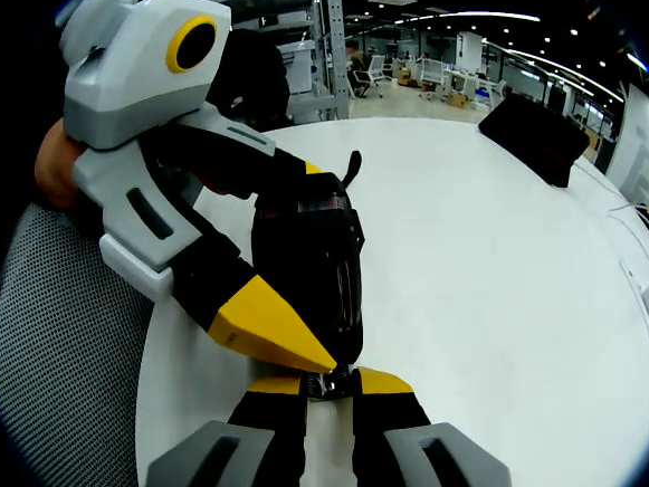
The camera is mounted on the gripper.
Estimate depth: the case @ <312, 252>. 0.094m from the camera.
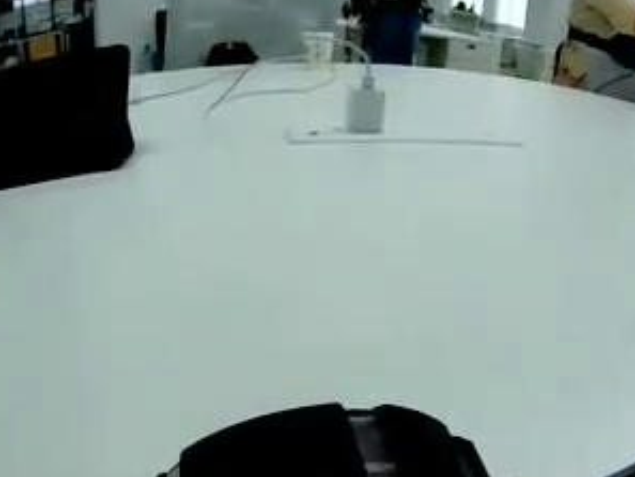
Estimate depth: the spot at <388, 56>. 2.720m from the camera.
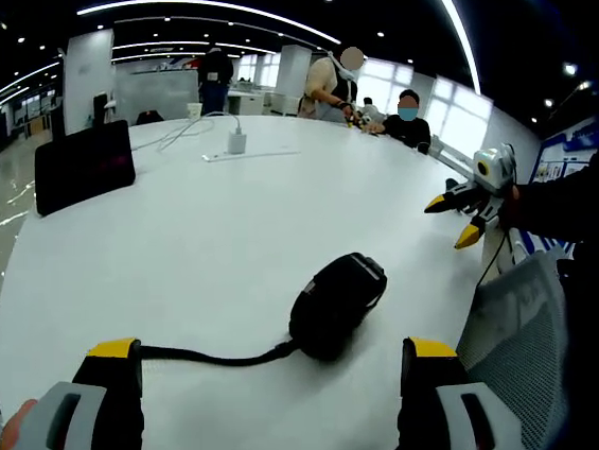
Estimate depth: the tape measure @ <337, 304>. 0.152m from the camera.
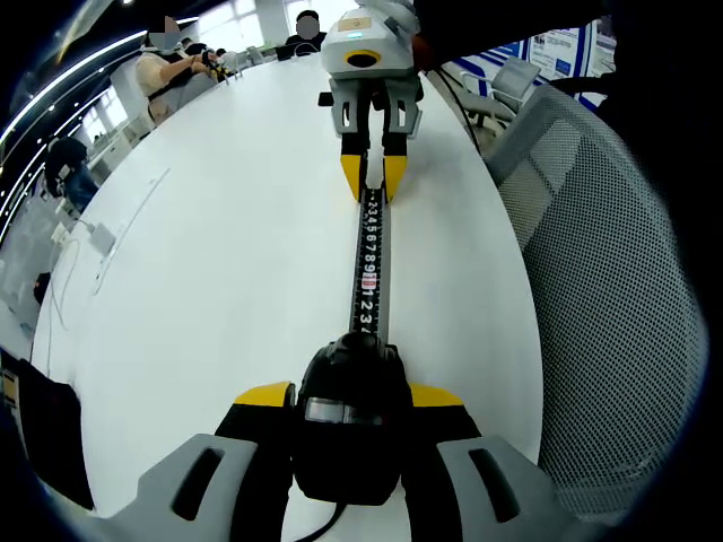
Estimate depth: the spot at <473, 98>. 1.274m from the camera.
